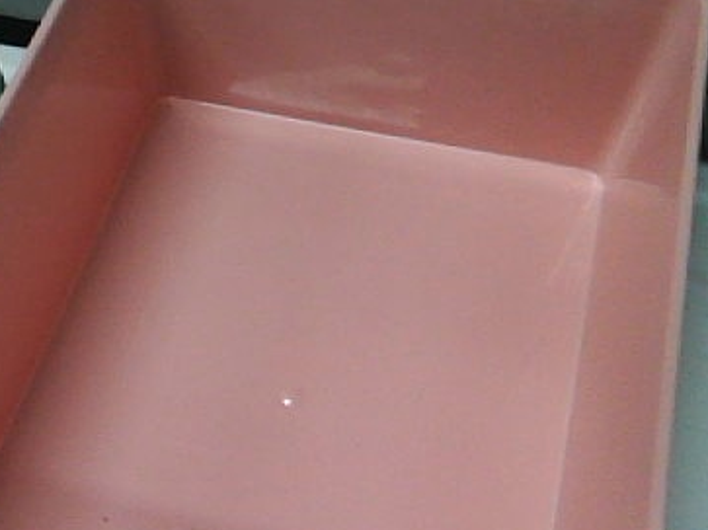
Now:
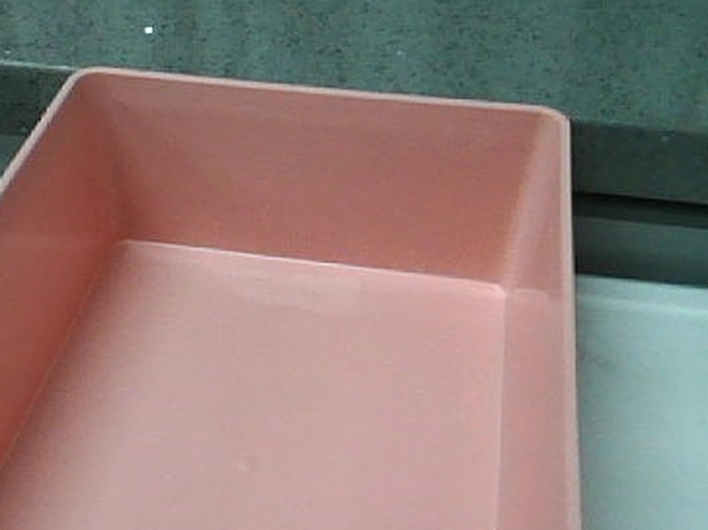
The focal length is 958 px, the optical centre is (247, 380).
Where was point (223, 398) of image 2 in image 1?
[270, 309]
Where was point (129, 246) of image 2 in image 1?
[173, 105]
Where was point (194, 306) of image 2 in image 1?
[243, 189]
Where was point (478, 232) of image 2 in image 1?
[581, 114]
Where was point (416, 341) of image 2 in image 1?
[493, 245]
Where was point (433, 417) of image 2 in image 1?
[503, 344]
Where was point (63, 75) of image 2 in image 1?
out of view
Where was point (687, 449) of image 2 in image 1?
out of view
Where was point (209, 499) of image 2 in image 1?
[249, 434]
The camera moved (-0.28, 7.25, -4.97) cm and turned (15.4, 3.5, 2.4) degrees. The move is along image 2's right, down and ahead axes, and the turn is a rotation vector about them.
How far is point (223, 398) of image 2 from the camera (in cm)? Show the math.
Match in image 1: (270, 309)
Lens distortion: small
With the camera's turn undone = (270, 309) rotated by (-15.4, -3.5, -2.4) degrees = (213, 569)
Parallax in y = 569 − 398 = 171 px
Pixels from centre = 569 − 380 = 189 px
Depth = (focal length × move down − pixels from centre × move ahead) ÷ parallax = (958 × 7.25 − 189 × (-4.97)) ÷ 171 = (6945.5 − (-939.33)) ÷ 171 = 7884.83 ÷ 171 = 46.1 cm
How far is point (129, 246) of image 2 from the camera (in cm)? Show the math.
Match in image 1: (173, 105)
Lens distortion: small
With the camera's turn undone = (173, 105) rotated by (-15.4, -3.5, -2.4) degrees = (112, 373)
Parallax in y = 373 − 246 = 127 px
Pixels from centre = 373 − 380 = -7 px
Depth = (focal length × move down − pixels from centre × move ahead) ÷ parallax = (958 × 7.25 − (-7) × (-4.97)) ÷ 127 = (6945.5 − 34.79) ÷ 127 = 6910.71 ÷ 127 = 54.4 cm
